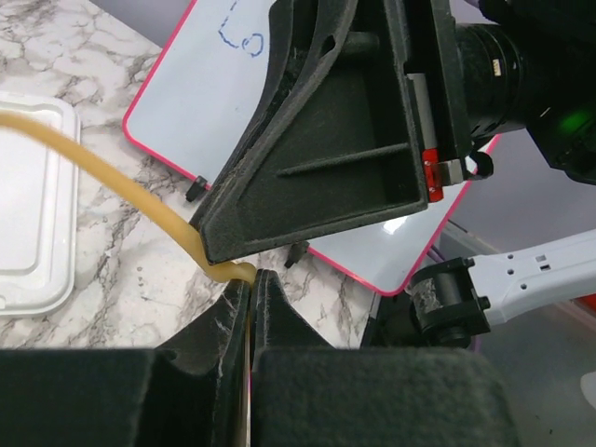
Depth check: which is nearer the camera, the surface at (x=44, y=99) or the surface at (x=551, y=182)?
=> the surface at (x=44, y=99)
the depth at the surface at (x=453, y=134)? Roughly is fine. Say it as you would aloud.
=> fifteen centimetres
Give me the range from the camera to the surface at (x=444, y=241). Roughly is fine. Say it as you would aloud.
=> seventy-two centimetres
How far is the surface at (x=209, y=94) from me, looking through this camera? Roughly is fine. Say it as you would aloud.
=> fifty centimetres
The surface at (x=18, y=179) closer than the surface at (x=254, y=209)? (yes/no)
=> no
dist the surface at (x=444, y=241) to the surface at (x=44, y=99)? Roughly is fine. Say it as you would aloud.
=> sixty-four centimetres
